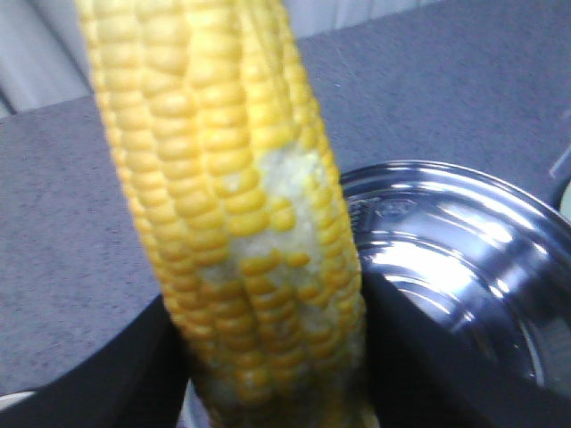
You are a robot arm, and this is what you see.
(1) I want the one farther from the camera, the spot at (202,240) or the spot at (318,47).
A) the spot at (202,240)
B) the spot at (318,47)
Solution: B
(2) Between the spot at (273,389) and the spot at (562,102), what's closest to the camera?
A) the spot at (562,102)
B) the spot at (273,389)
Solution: B
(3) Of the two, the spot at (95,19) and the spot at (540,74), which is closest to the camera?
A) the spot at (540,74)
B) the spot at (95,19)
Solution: B
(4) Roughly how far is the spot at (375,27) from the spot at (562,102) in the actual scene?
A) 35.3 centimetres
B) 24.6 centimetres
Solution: B
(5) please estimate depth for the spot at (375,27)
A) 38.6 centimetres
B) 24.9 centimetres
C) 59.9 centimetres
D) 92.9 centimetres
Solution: C
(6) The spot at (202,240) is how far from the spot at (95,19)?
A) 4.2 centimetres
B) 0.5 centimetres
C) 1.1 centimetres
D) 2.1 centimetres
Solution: A
